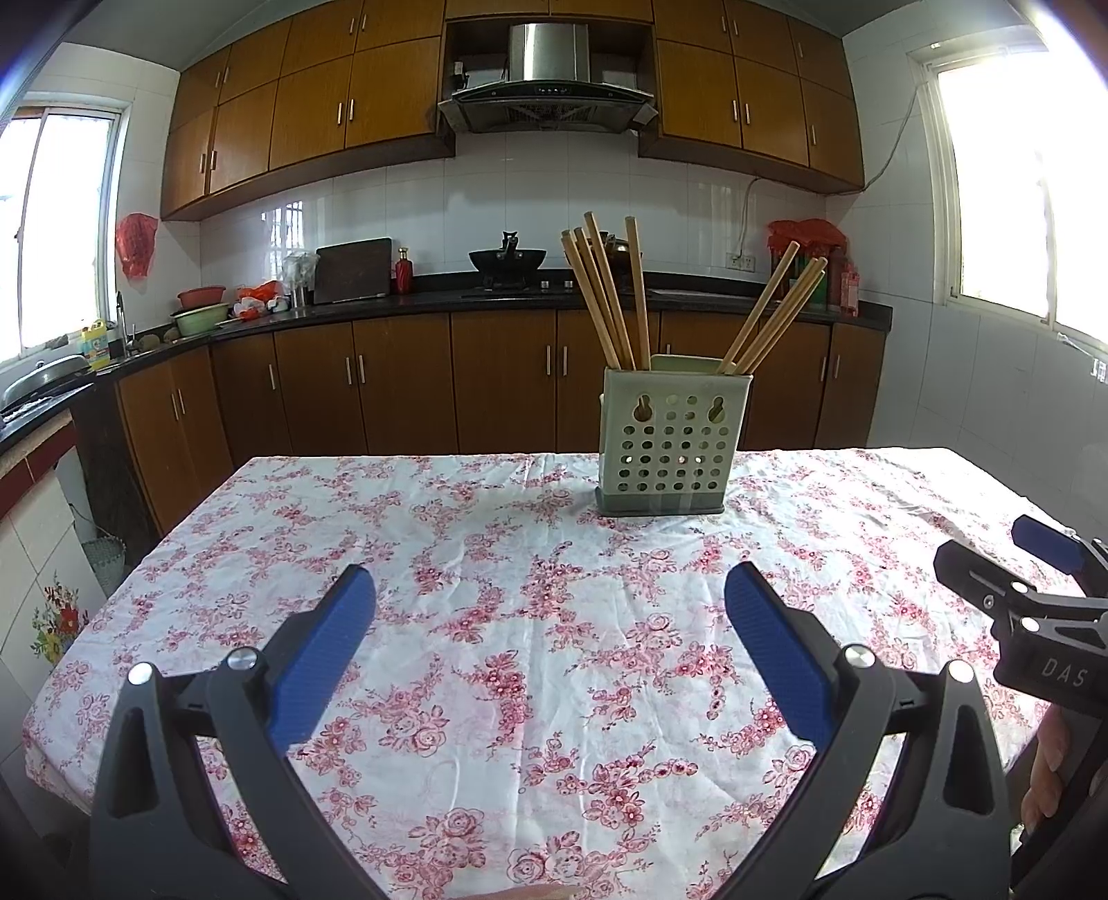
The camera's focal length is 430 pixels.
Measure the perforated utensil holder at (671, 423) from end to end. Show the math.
Physical span ~ 15.4 cm
Edge pixels: (669, 514), (678, 356)
Span in the image = sqrt((678 - 669)**2 + (514 - 356)**2) = 158 px
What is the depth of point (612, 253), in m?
1.53
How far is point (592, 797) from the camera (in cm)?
15.7
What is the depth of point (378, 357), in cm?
146.4
